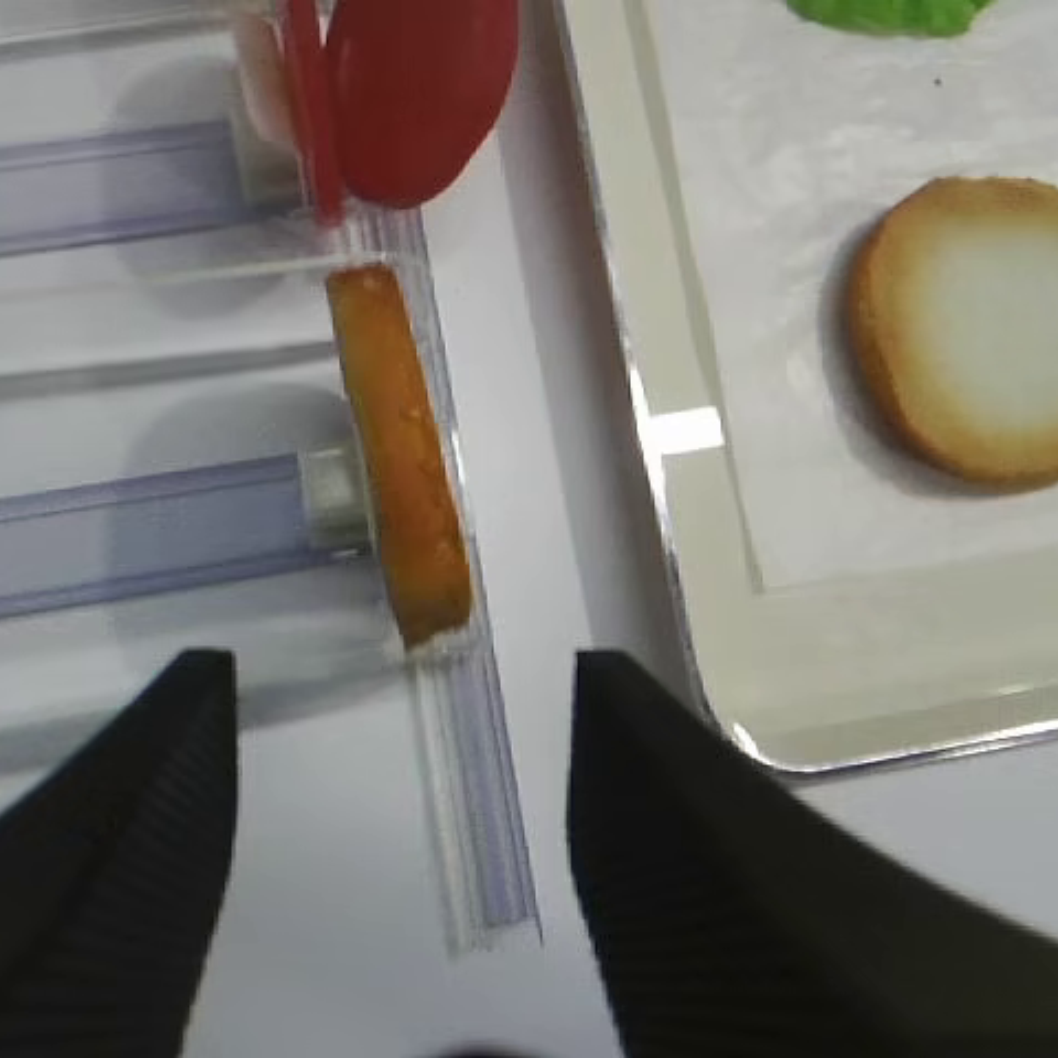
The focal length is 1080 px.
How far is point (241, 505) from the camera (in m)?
0.330
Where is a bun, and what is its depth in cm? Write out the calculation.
Position in the image: (975, 296)
Edge pixels: (975, 179), (975, 481)
Apparent size = 481 - 179 = 302 px
Physical size: about 9.5 cm
Depth = focal length * physical size / apparent size = 1080 * 9.5 / 302 = 34.0 cm
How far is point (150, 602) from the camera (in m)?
0.324
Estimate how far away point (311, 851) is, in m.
0.312
